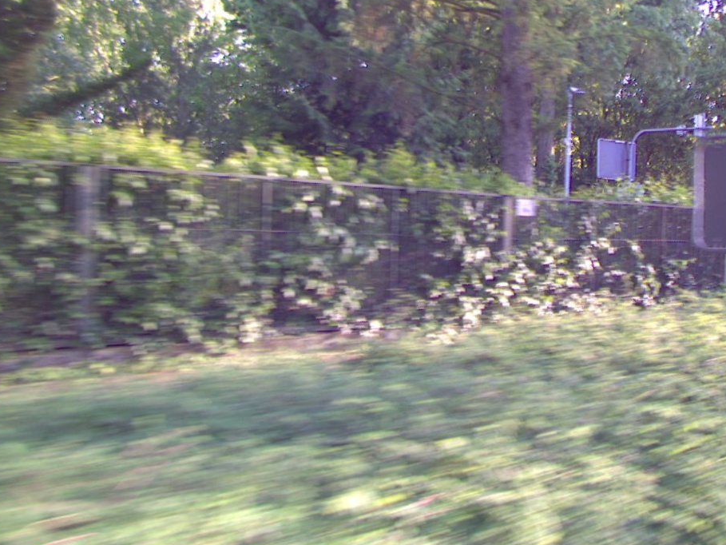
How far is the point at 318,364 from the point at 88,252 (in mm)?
2316

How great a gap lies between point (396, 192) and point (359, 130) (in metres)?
12.0

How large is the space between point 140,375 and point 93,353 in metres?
0.46

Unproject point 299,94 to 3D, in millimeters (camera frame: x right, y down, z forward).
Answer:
(-1462, -4083, 19014)

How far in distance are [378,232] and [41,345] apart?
359 centimetres

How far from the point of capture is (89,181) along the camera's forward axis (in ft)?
23.2

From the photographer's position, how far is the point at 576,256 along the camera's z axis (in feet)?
34.5

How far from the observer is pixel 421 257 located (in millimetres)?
9272

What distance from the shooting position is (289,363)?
7.87 meters

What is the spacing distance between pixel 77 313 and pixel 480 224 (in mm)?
4870

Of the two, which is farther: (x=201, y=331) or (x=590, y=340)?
(x=201, y=331)

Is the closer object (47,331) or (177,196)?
(47,331)

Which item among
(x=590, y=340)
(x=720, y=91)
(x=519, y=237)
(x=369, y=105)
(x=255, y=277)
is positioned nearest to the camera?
(x=590, y=340)

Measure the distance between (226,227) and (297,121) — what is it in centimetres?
1049

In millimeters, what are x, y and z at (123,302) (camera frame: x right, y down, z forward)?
(-2149, 252, 7450)

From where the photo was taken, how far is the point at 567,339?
5.34 meters

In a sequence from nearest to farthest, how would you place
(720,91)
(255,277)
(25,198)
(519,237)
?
(25,198) → (255,277) → (519,237) → (720,91)

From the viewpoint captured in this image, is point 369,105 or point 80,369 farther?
point 369,105

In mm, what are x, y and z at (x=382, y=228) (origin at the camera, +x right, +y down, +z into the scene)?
(239, -486, 8939)

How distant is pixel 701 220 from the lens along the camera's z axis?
4.81 metres

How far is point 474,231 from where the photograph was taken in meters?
9.53

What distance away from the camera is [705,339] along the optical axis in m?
4.80

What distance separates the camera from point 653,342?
4477 millimetres
